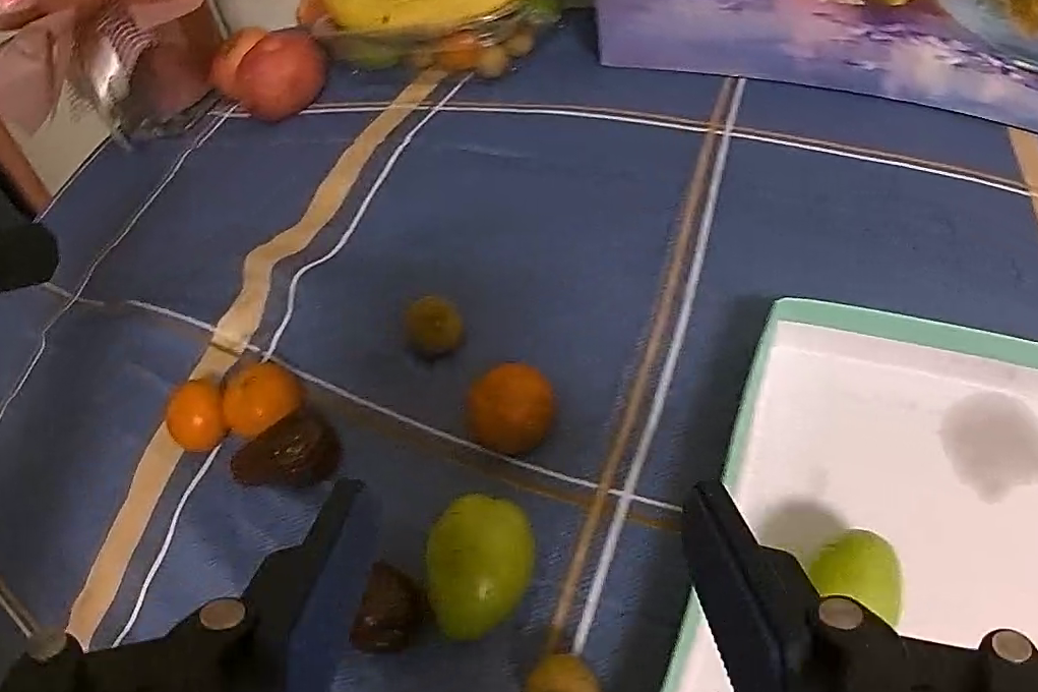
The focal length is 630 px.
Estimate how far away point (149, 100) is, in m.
0.489
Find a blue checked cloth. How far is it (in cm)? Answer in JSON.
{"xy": [833, 204], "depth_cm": 29.4}
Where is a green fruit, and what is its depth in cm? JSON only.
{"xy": [479, 565], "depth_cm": 19.9}
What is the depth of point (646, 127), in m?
0.360
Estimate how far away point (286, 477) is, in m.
0.250
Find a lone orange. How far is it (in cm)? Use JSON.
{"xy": [512, 409], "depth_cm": 24.1}
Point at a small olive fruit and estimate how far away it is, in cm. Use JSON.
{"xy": [433, 326], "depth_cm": 28.3}
